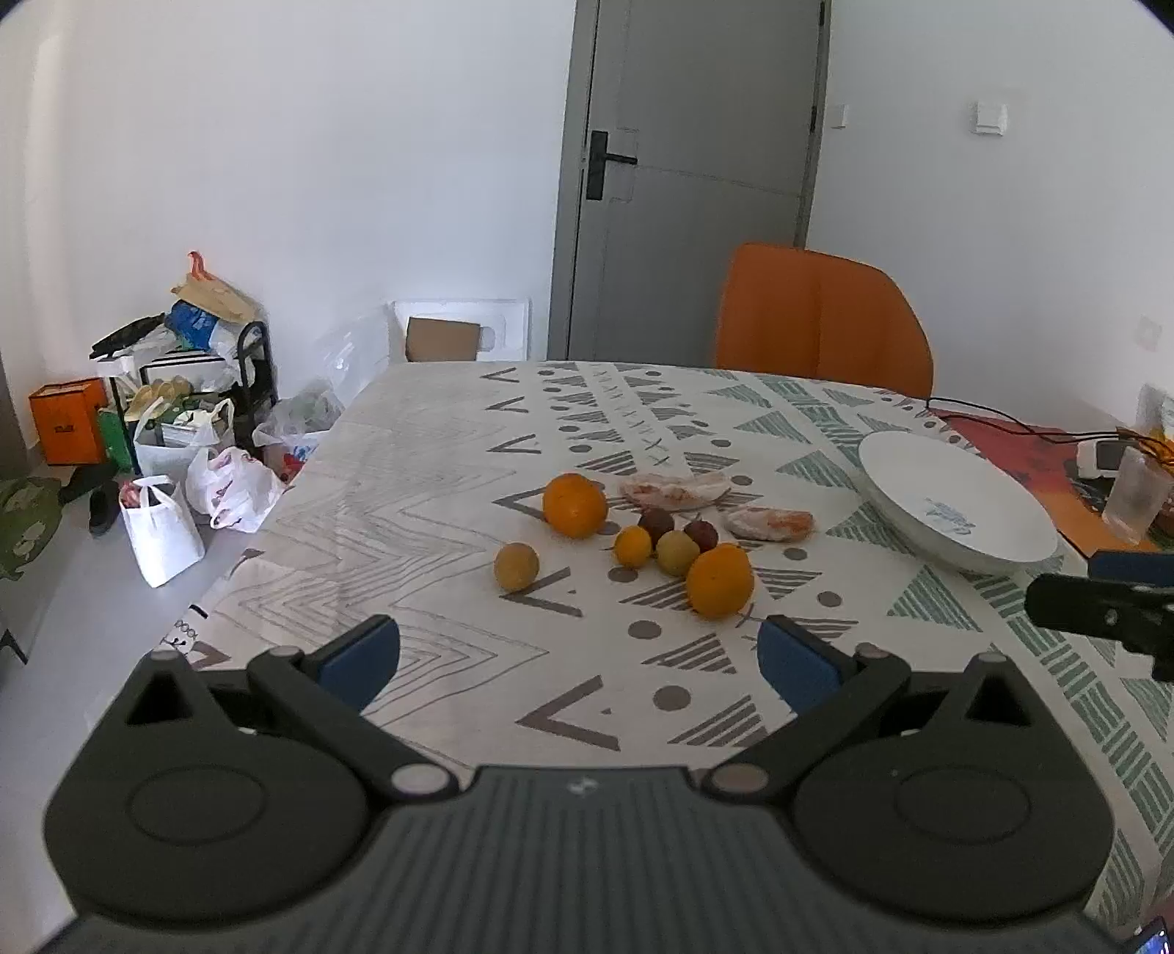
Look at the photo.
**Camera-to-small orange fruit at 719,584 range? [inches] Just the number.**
11.2

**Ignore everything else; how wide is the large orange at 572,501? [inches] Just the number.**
1.7

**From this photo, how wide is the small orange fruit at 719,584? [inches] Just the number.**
1.5

